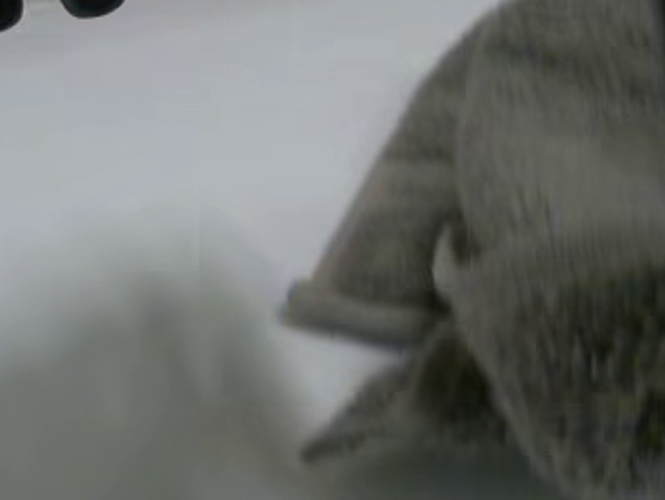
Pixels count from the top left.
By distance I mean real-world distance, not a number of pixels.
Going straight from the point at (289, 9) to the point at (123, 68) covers 139mm.
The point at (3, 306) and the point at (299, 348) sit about 127mm from each other.
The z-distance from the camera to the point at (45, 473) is 285mm.
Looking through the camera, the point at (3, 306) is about 348mm away.
